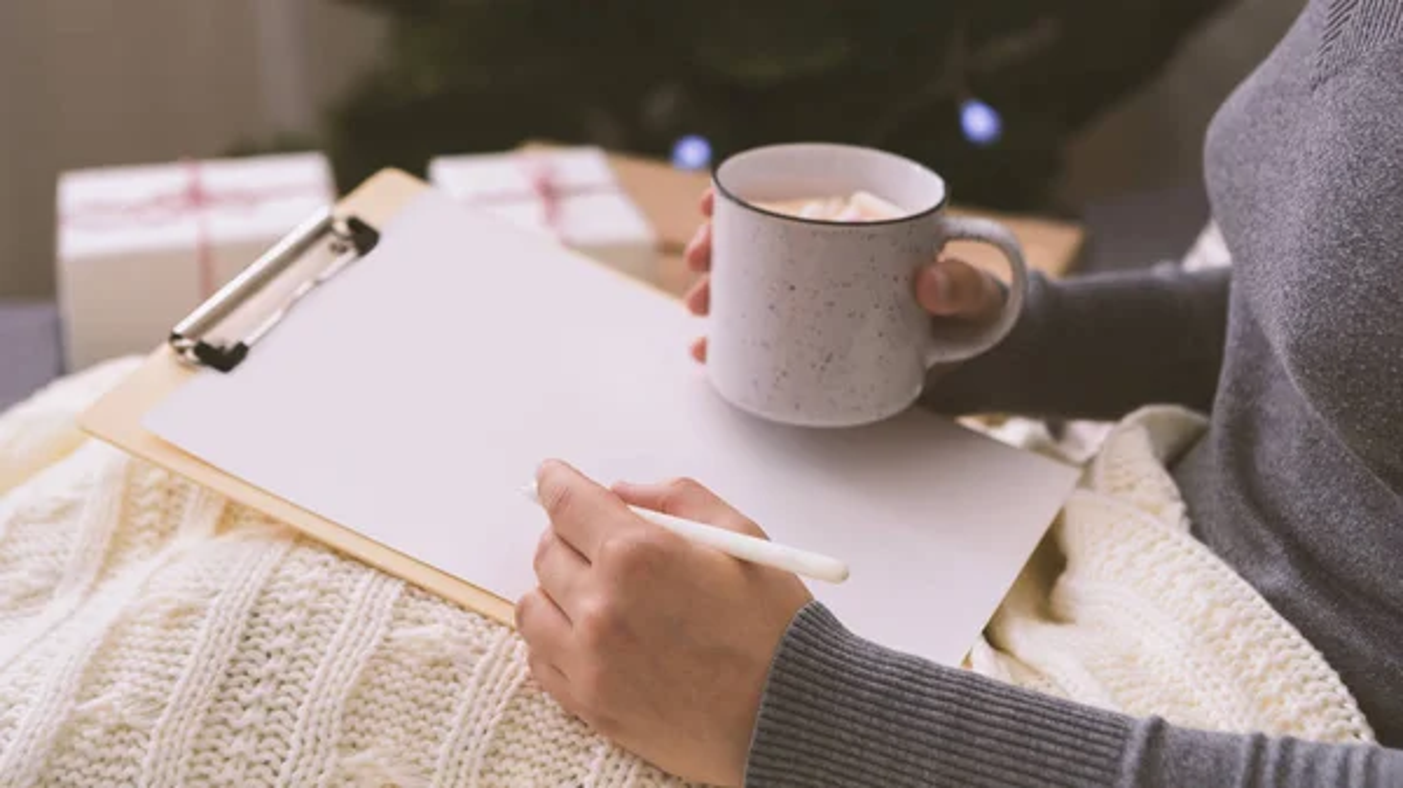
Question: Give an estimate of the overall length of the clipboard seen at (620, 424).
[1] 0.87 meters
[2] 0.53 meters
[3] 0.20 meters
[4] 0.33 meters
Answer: 4

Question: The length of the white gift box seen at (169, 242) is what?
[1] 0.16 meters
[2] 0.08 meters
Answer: 1

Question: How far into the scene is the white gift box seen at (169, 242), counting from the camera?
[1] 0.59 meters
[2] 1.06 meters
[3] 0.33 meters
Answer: 2

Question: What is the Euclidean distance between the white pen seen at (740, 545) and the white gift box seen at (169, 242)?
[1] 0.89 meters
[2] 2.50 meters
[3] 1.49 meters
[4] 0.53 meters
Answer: 4

